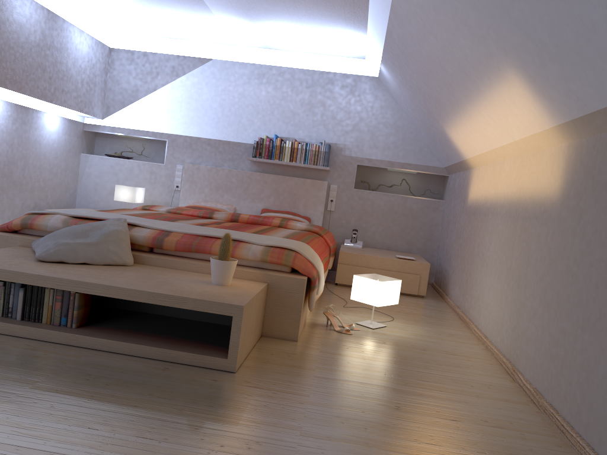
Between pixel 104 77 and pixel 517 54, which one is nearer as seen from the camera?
pixel 517 54

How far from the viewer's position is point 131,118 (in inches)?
240

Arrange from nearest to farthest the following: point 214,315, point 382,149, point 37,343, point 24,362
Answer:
point 24,362 < point 37,343 < point 214,315 < point 382,149

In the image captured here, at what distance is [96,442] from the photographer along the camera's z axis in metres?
1.60

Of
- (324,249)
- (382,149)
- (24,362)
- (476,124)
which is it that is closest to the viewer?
(24,362)

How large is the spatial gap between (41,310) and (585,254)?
8.04 ft

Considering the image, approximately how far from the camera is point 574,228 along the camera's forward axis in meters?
2.33

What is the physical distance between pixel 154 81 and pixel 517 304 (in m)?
4.75

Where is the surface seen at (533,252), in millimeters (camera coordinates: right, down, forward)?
(1227, 131, 2807)

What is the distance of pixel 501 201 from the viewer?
3545 mm

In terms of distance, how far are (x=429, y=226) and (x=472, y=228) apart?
1.52 m

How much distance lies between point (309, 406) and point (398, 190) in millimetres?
4356

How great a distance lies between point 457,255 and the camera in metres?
4.76

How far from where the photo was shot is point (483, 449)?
190cm

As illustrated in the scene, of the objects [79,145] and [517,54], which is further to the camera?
[79,145]

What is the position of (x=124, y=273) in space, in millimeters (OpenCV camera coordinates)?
(-918, 235, 2690)

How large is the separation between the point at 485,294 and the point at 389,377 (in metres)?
1.41

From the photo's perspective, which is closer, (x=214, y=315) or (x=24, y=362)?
(x=24, y=362)

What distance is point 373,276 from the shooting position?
3.72 metres

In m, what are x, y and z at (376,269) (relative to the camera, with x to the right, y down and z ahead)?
(0.69, 0.40, 4.96)

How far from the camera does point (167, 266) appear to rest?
9.86 feet

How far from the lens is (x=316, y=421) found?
195 cm

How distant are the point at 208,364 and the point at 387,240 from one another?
382 centimetres
